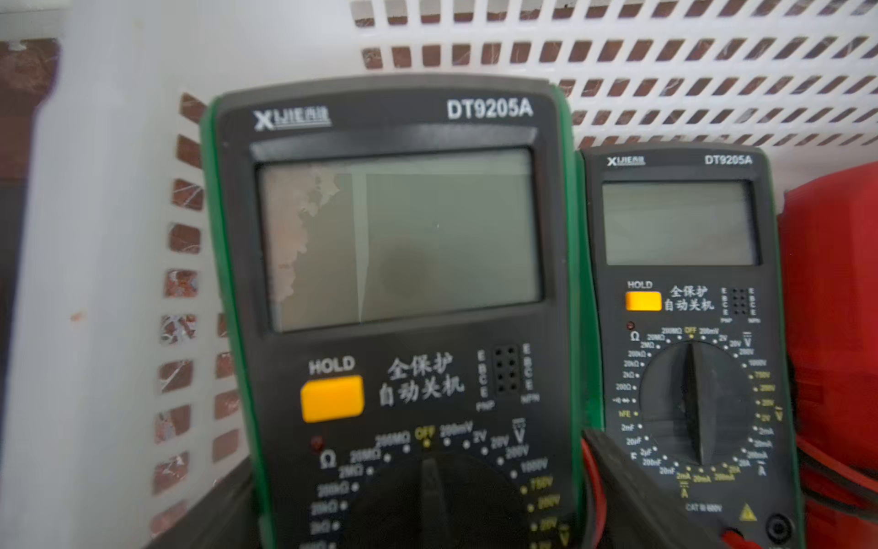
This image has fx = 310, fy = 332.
Give the along-axis distance from the fingertip plane to the green multimeter at <398, 193>. (Unit: m)
-> 0.006 meters.
Operator here: in the gripper camera, should I jog up or down to aim at the green multimeter at <398, 193>?
A: down
B: up
-> B
How far must I translate sideways so my jaws align with the green multimeter at <398, 193>, in m?
-> Left: 0.009 meters.
